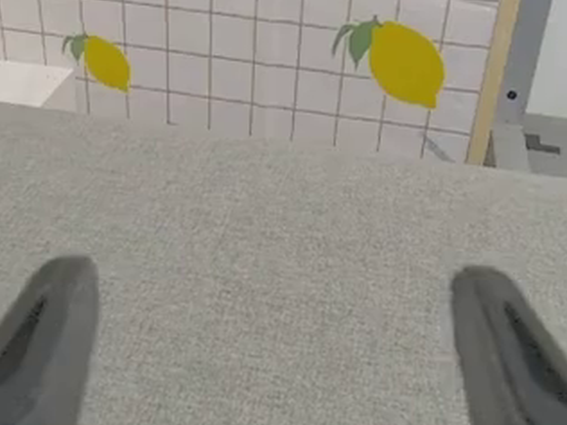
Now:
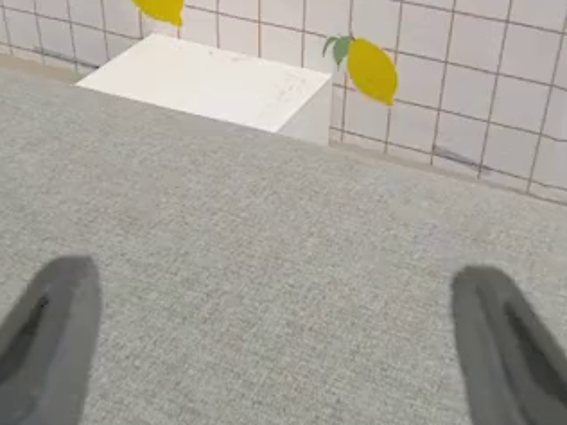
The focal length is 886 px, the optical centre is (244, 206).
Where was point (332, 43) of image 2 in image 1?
[69, 42]
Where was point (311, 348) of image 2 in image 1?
[27, 227]
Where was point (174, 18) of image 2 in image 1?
out of view
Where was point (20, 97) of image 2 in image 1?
out of view
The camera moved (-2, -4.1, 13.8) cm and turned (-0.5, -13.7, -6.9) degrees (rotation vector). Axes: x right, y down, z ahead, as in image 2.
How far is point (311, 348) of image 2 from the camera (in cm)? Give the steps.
Same point in image 1: (27, 227)
Lens distortion: small
With the camera's turn undone = (27, 227) rotated by (0.5, 13.7, 6.9) degrees = (242, 206)
Shift in y = 206 − 348 = -142 px
Pixels from centre = 206 − 206 = 0 px
Depth = (focal length × move down − pixels from centre × move ahead) / shift = (886 × (-4.1) − 0 × 13.8) / (-142) = (-3632.6 − 0) / (-142) = -3632.6 / (-142) = 25.6 cm
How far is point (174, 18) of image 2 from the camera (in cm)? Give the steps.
Same point in image 1: out of view, so can't triangulate
Depth by eye ≈ 95.7 cm
